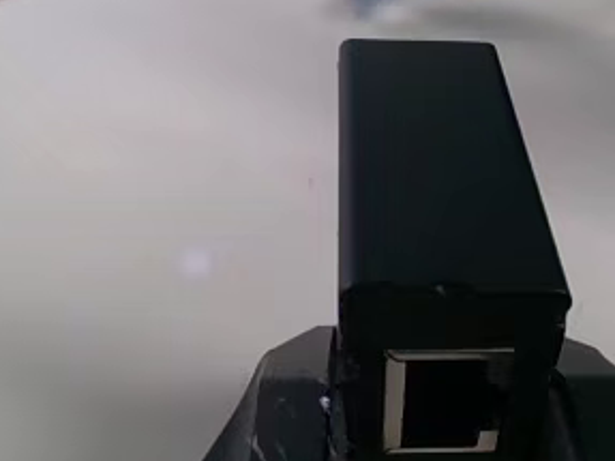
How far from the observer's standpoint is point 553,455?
0.239 feet

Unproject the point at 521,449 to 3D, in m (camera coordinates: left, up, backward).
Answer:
(-0.020, -0.021, -0.078)

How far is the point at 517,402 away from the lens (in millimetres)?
76

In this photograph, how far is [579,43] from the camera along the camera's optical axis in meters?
0.23

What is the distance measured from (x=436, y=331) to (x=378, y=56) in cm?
4.2

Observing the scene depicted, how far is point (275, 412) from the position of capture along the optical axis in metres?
0.07

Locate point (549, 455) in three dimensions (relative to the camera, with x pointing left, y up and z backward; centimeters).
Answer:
(-2.2, -2.0, -7.4)

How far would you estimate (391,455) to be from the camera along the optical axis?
3.22 inches

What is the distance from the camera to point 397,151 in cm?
8.7

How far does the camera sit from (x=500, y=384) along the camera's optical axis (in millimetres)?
75

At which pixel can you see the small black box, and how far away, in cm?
(444, 249), 7.5 cm

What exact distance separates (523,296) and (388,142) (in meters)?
0.03

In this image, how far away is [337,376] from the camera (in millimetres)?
80
